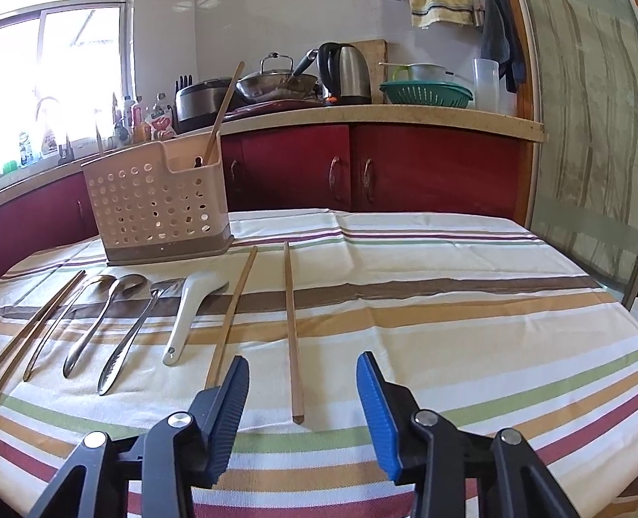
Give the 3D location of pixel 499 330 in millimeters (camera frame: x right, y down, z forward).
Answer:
(138, 50, 189)

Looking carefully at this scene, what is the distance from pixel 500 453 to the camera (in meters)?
0.05

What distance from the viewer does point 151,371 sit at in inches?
6.42

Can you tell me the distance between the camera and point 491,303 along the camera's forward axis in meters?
0.22

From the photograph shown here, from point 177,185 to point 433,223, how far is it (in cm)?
34.5

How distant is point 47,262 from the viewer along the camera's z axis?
373 millimetres

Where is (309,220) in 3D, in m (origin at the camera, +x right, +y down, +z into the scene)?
(-0.014, -0.056, 0.427)

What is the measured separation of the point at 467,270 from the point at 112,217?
0.42 meters

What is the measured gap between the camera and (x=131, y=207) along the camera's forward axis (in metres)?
0.30

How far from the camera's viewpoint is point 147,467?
4.8 centimetres

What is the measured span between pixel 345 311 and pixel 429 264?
12.1 centimetres

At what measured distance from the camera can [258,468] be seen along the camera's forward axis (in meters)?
0.11

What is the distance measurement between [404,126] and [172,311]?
1.805 feet

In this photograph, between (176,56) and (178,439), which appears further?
(176,56)

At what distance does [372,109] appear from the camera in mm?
563

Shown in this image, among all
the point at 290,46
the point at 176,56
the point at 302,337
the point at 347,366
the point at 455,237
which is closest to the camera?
the point at 347,366

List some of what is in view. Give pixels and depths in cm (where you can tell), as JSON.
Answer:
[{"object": "red cabinet counter", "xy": [407, 119], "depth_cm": 53.3}, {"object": "chopstick", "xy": [293, 332], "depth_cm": 20.0}, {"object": "curtained glass door", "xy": [600, 128]}, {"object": "kettle", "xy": [346, 73], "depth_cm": 72.1}, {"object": "green colander", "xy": [426, 95], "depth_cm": 73.1}]

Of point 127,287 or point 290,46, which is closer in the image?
point 127,287
